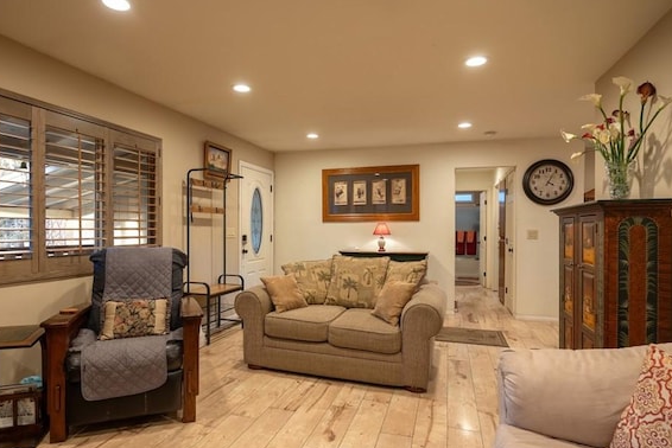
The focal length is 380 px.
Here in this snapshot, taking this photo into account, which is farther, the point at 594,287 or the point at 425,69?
the point at 425,69

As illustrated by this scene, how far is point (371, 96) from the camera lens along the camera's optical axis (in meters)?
3.49

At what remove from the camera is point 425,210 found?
548 cm

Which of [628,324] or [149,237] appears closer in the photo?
[628,324]

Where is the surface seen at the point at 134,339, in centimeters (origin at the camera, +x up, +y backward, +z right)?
(-74, -237, -129)

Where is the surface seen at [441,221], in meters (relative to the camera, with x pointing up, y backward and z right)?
(0.04, -5.41, 1.49)

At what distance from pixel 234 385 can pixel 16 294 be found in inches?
62.7

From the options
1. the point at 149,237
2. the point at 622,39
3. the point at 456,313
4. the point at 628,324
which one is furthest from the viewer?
the point at 456,313

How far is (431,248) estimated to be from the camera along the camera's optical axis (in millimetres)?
5446

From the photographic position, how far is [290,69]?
2.88m

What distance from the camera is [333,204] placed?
232 inches

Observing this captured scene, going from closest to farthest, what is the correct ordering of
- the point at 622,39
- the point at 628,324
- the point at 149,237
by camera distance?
the point at 628,324
the point at 622,39
the point at 149,237

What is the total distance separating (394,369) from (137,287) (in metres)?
1.99

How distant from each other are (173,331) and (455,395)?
81.7 inches

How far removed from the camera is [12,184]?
2348mm

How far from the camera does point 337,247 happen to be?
588 centimetres

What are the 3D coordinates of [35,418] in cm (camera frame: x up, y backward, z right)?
(-112, -208, -172)

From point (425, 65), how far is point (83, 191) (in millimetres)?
2758

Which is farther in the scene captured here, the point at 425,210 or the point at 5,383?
the point at 425,210

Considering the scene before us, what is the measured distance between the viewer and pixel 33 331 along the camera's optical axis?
2142mm

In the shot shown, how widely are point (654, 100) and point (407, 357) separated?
7.29 ft

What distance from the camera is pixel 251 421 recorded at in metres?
2.33

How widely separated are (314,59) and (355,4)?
0.72 metres
